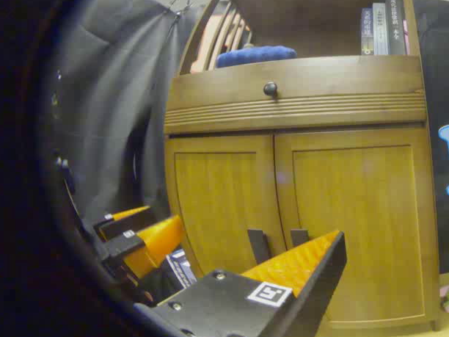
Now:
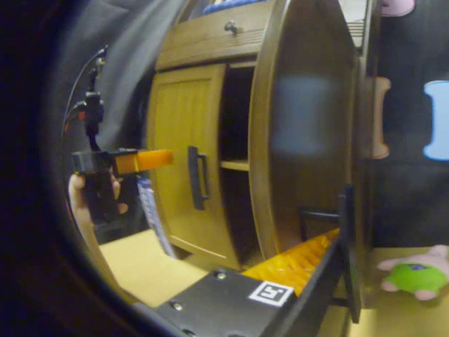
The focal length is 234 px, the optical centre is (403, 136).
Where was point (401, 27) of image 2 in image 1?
hidden
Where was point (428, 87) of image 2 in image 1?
[441, 131]
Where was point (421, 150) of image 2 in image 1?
[444, 190]
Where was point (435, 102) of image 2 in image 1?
out of view
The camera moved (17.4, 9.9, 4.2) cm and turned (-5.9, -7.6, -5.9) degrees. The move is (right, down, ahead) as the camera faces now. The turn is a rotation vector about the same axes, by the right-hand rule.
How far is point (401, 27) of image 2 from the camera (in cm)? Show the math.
Match in image 1: hidden, so can't triangulate
Estimated depth ≈ 75.2 cm
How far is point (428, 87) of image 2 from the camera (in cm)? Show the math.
Match in image 1: (441, 131)
Lens distortion: too large to triangulate
Estimated depth ≈ 76.6 cm
